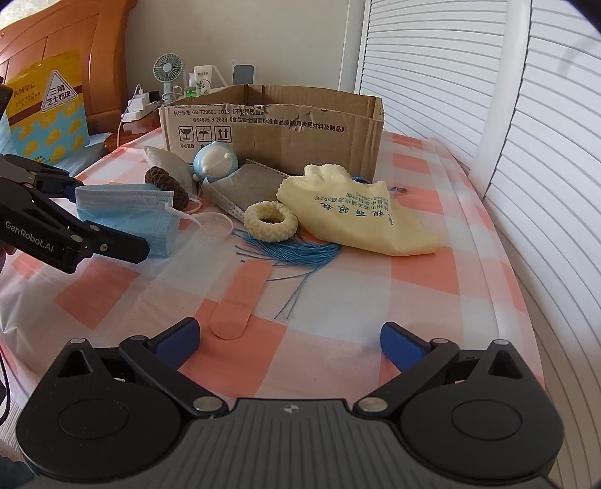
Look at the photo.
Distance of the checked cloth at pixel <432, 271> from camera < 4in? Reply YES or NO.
NO.

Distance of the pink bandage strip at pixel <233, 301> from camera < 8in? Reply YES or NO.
YES.

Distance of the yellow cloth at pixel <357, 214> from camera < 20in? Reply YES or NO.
YES.

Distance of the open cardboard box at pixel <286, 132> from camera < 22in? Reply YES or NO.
YES.

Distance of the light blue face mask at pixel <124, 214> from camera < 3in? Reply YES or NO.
NO.

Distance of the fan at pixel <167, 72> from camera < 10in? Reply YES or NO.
NO.

